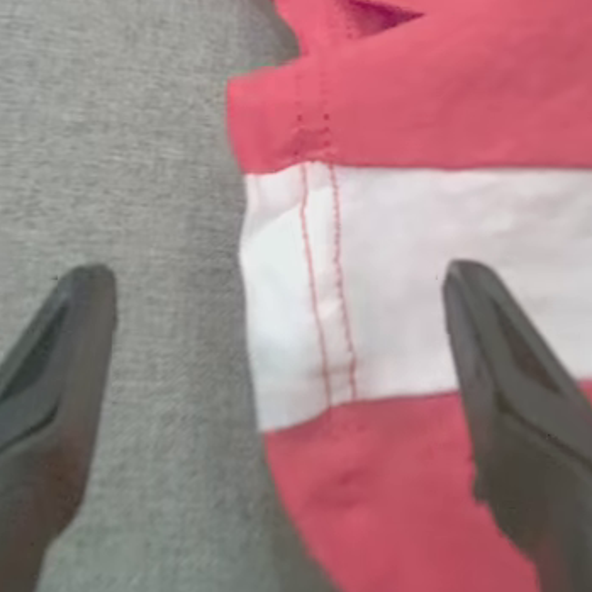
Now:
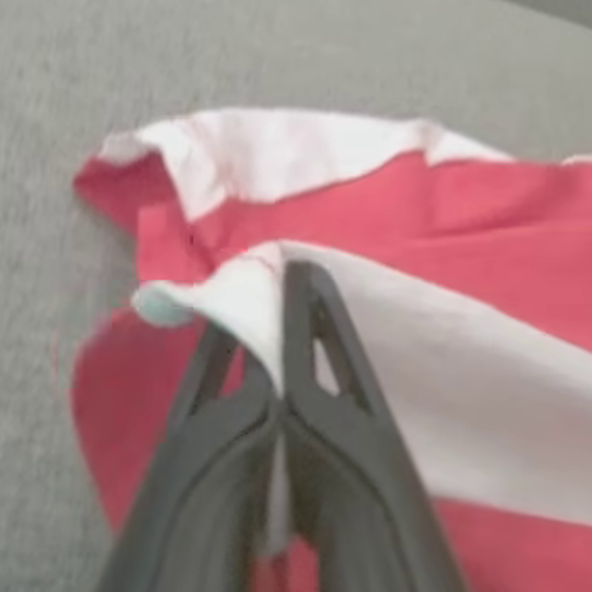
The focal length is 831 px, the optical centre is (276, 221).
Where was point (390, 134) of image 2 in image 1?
out of view
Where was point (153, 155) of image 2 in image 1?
out of view
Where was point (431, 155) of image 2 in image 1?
out of view
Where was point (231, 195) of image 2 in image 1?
out of view
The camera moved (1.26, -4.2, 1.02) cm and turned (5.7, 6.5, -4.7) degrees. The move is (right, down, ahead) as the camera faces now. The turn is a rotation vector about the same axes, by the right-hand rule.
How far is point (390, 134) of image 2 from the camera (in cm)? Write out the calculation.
Match in image 1: out of view, so can't triangulate
Depth ≈ 24.2 cm
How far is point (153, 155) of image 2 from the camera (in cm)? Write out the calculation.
Match in image 1: out of view, so can't triangulate
Depth ≈ 19.6 cm
